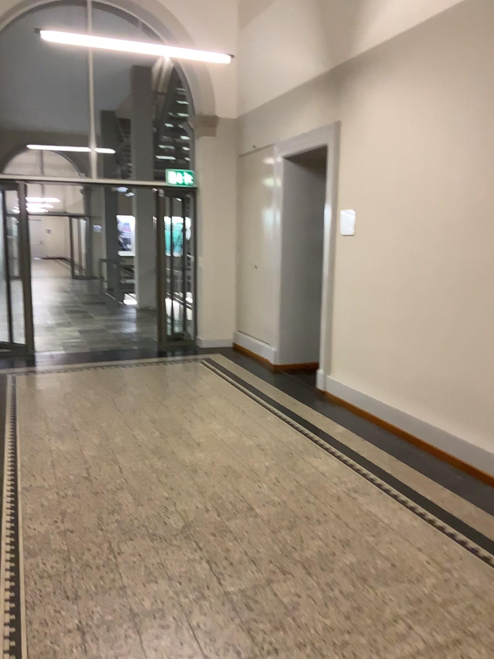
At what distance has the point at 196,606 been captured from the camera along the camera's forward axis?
2.44m

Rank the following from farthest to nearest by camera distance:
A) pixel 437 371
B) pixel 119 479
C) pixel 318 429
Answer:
pixel 318 429 → pixel 437 371 → pixel 119 479

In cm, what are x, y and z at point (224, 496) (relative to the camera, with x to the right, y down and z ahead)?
(-13, 98, 348)

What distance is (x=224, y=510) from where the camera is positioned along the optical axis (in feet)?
10.8

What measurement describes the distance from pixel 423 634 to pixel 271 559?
0.77m

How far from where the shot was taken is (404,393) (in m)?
4.54

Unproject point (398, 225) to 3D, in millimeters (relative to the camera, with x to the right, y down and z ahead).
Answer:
(1163, -798, 4498)

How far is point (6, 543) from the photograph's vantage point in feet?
9.52

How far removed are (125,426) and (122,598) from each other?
2.25 metres

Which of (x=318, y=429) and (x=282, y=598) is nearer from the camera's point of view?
(x=282, y=598)

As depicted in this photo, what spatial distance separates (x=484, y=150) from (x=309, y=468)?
90.6 inches

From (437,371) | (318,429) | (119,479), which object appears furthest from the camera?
(318,429)

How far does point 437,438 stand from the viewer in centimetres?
417

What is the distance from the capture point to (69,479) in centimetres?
367

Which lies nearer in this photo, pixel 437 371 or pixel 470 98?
pixel 470 98

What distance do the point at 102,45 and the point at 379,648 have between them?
4299 mm

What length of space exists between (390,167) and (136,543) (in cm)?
329

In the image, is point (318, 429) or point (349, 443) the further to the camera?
point (318, 429)

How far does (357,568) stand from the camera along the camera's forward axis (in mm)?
2741

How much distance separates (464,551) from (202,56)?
13.5ft

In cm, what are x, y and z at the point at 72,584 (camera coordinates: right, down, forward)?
(-76, 111, 258)

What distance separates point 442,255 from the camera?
159 inches

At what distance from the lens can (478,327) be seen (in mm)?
3742
